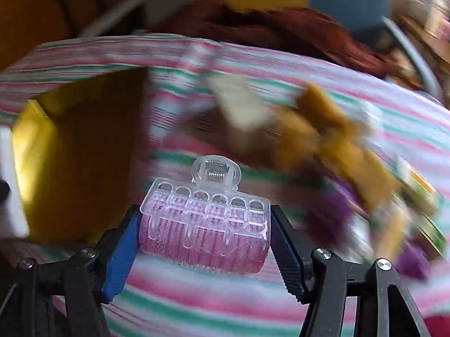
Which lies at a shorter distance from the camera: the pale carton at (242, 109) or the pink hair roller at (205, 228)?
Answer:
The pink hair roller is nearer.
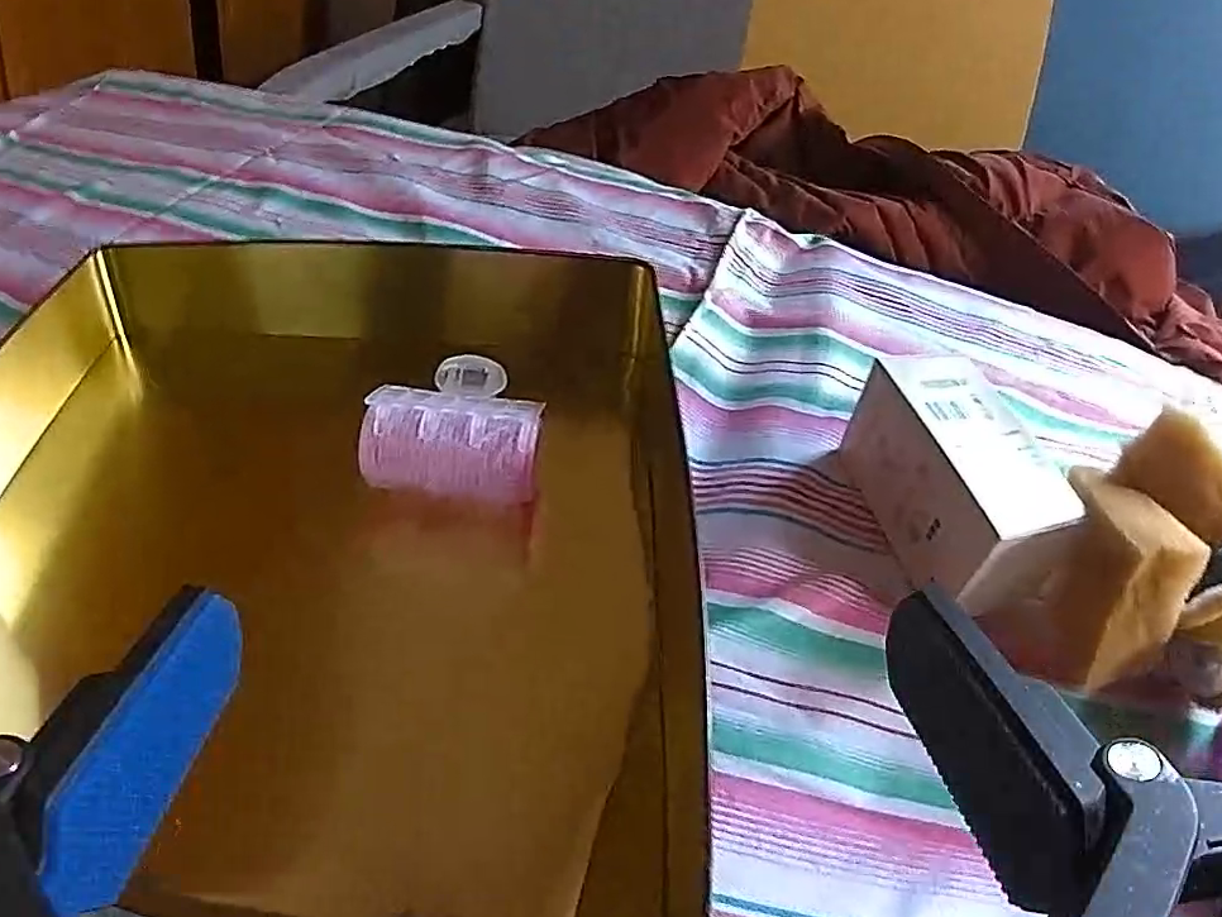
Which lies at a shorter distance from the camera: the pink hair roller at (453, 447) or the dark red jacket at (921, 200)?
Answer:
The pink hair roller is nearer.
